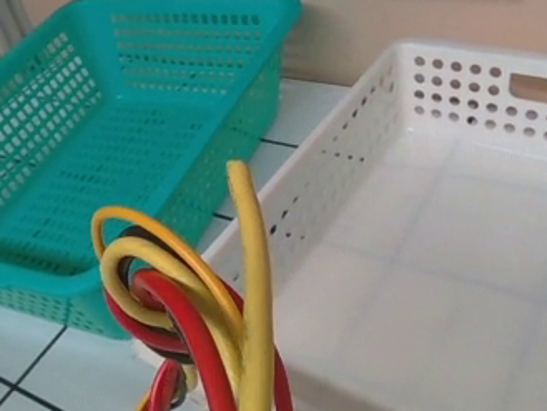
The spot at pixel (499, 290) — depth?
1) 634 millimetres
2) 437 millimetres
2
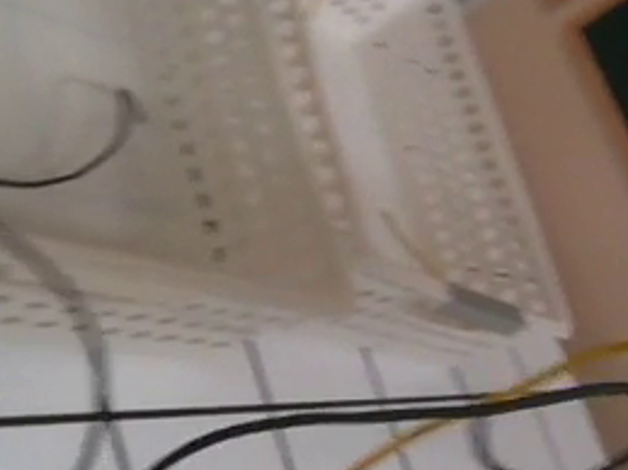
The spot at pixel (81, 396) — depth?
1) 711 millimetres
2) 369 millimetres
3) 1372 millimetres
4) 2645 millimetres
2
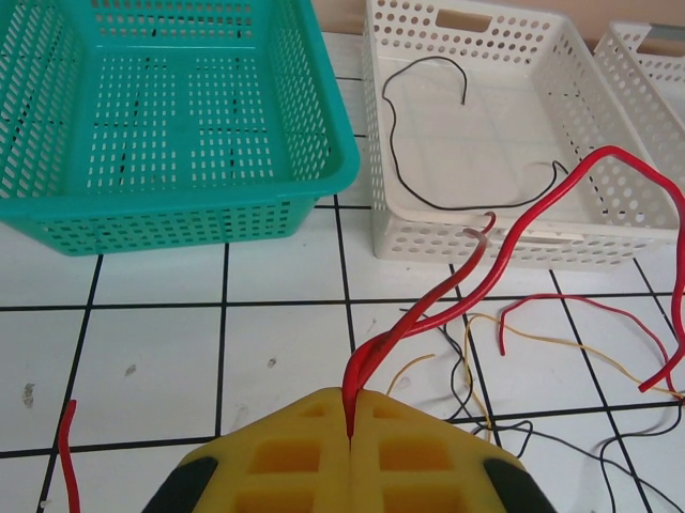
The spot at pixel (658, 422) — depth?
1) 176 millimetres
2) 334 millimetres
2
